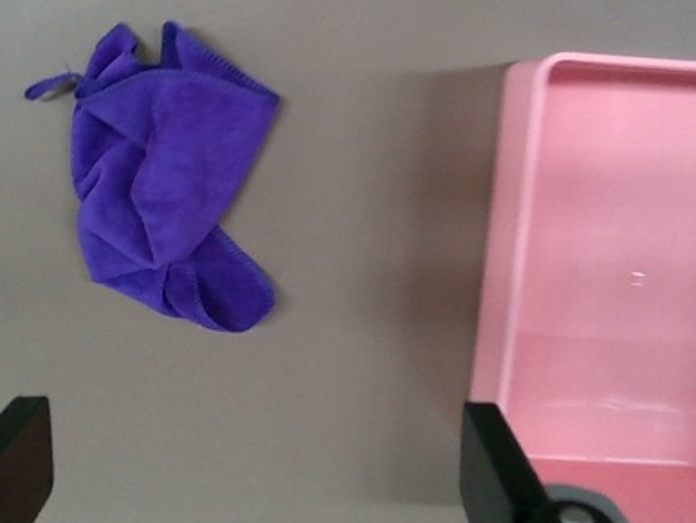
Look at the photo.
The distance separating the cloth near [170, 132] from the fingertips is 314 millimeters.
